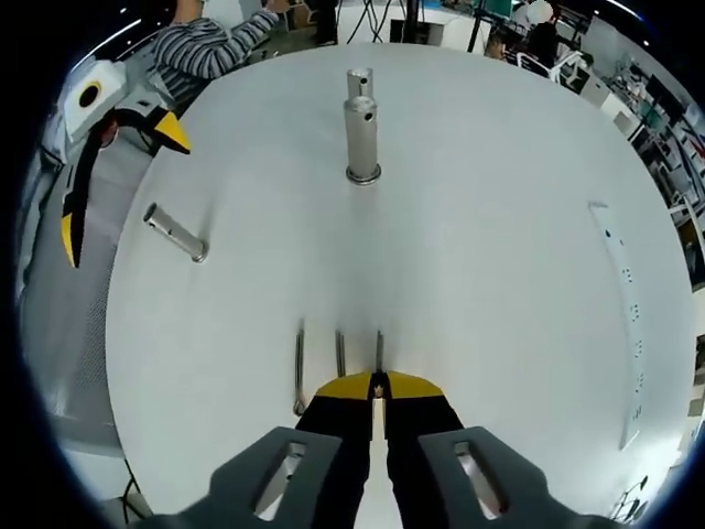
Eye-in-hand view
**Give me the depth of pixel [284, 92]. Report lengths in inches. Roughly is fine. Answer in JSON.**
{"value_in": 9}

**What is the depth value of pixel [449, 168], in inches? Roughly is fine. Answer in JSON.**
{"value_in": 7}

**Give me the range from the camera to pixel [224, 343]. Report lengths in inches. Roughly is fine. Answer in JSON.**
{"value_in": 5}

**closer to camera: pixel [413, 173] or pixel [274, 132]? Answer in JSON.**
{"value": "pixel [413, 173]"}

